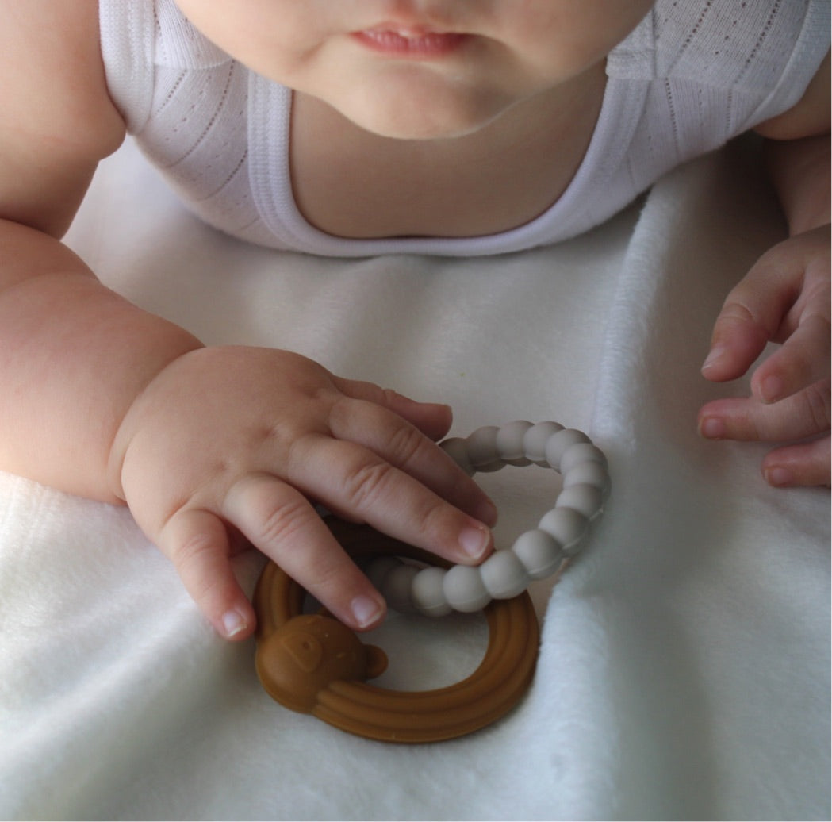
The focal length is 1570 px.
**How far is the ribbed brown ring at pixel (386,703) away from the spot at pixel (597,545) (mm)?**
73 mm

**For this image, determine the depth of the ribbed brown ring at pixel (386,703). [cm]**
38.3 cm

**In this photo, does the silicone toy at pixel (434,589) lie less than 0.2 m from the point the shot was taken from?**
no

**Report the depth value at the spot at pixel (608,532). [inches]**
16.4 in

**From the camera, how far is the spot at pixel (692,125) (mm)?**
562 mm

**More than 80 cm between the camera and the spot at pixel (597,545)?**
no

